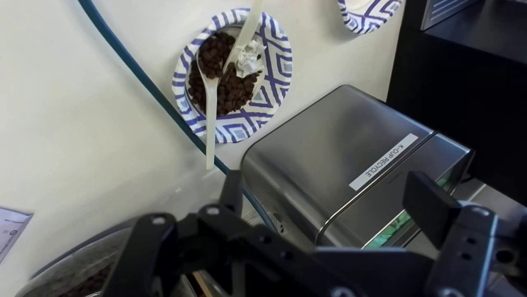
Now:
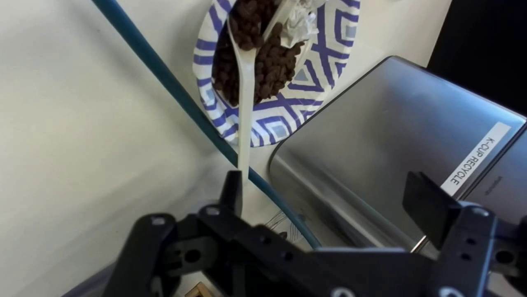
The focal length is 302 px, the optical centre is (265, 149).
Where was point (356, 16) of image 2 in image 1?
[290, 58]
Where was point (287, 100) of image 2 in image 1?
[247, 113]
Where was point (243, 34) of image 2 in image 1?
[209, 69]
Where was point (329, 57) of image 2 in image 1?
[276, 84]
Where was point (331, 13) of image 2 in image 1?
[273, 55]
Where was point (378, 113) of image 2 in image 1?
[325, 127]
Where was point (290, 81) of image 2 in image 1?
[250, 100]
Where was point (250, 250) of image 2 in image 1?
on the gripper
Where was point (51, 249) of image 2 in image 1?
[82, 202]
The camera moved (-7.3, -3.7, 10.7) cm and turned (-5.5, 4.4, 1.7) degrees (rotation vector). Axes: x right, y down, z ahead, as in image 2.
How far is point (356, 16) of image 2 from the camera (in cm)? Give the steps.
Match in image 1: (290, 58)
Lens distortion: small
With the camera's turn undone = (290, 58) rotated by (5.5, -4.4, -1.7) degrees = (264, 25)
Disparity in x = 264 - 356 = -92 px
Pixels from centre = 264 - 265 = -1 px
Depth = (focal length * move right - pixels from centre * move ahead) / disparity = (302 * (-7.3) - (-1) * 10.7) / (-92) = (-2204.6 - (-10.7)) / (-92) = -2193.9 / (-92) = 23.8 cm
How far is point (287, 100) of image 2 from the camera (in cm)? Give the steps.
Match in image 1: (247, 113)
Lens distortion: small
With the camera's turn undone = (247, 113) rotated by (5.5, -4.4, -1.7) degrees = (222, 84)
Disparity in x = 222 - 287 = -65 px
Pixels from centre = 222 - 265 = -43 px
Depth = (focal length * move right - pixels from centre * move ahead) / disparity = (302 * (-7.3) - (-43) * 10.7) / (-65) = (-2204.6 - (-460.1)) / (-65) = -1744.5 / (-65) = 26.8 cm
